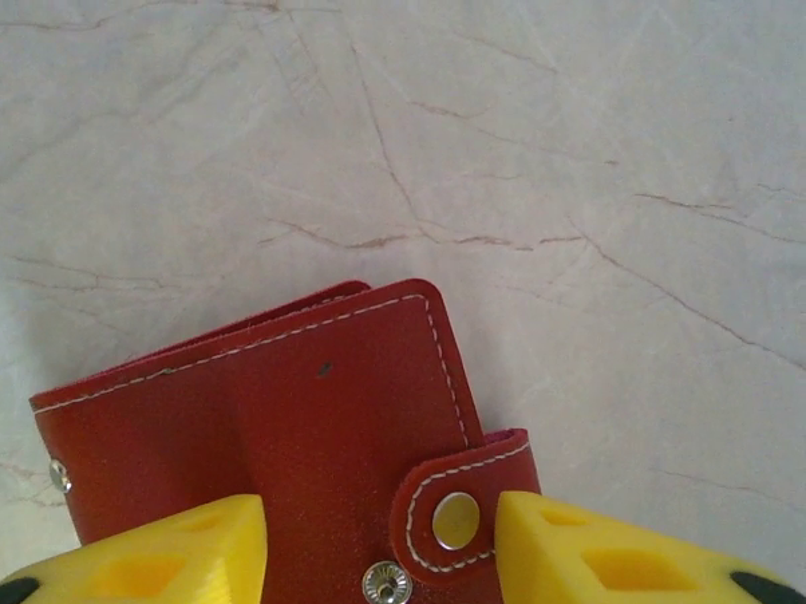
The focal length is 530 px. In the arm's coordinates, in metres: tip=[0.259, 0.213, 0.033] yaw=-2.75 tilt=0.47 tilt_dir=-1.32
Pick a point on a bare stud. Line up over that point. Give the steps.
Bare stud: pixel (387, 583)
Going straight down, the gripper lands at: (379, 519)
Offset right in the picture ≈ 0.001 m
Offset up in the picture ≈ -0.012 m
Picture right, in the arm's axes = (cos(yaw), sin(yaw)) = (cos(-2.75), sin(-2.75)) = (-0.924, -0.382)
Picture up, in the arm's axes = (-sin(yaw), cos(yaw)) = (0.382, -0.924)
Move = offset right × picture right + offset up × picture up = 0.001 × (-0.924, -0.382) + (-0.012) × (0.382, -0.924) = (-0.006, 0.011) m
Goal = tip + move = (0.259, 0.213) + (-0.006, 0.011) = (0.253, 0.224) m
Distance to move = √((-0.006)² + 0.011²) = 0.013 m
Lined up to begin with (within 0.02 m)? 0.013 < 0.02, so yes
